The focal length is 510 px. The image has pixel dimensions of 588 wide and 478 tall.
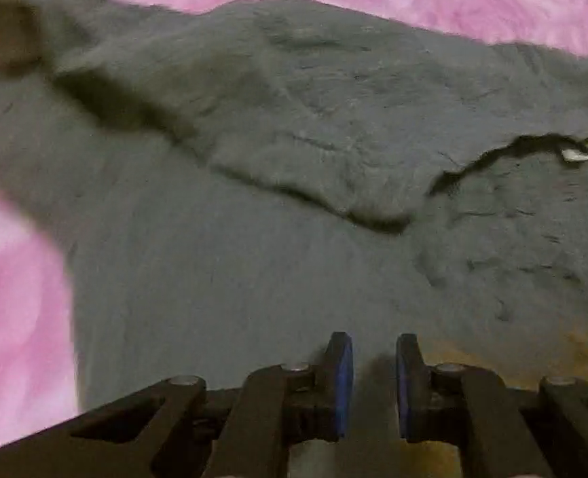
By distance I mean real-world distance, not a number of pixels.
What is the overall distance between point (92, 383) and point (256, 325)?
0.201ft

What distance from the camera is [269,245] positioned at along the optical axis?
17.6 centimetres

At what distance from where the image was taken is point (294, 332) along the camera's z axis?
0.539 ft

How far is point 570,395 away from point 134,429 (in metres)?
0.080

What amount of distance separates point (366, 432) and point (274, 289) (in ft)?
0.184

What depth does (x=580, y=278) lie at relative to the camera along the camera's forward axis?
0.616 feet

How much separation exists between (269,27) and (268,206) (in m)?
0.081

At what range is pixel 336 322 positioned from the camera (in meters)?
0.167

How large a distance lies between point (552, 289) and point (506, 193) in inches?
1.82

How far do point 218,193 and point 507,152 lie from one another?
0.427 ft

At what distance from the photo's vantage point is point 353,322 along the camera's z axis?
0.550 ft

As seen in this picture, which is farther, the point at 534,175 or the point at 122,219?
the point at 534,175

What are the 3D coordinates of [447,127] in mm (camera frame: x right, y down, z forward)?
(66, -49, 208)

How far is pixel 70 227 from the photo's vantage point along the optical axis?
7.10 inches

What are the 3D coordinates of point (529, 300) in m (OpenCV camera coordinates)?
(0.091, 0.025, 0.180)

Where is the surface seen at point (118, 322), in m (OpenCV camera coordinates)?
(-0.061, 0.028, 0.165)

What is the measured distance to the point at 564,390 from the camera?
0.267ft

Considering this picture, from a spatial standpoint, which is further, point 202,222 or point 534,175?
point 534,175

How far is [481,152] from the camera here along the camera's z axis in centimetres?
20.3

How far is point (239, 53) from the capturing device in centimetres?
19.4
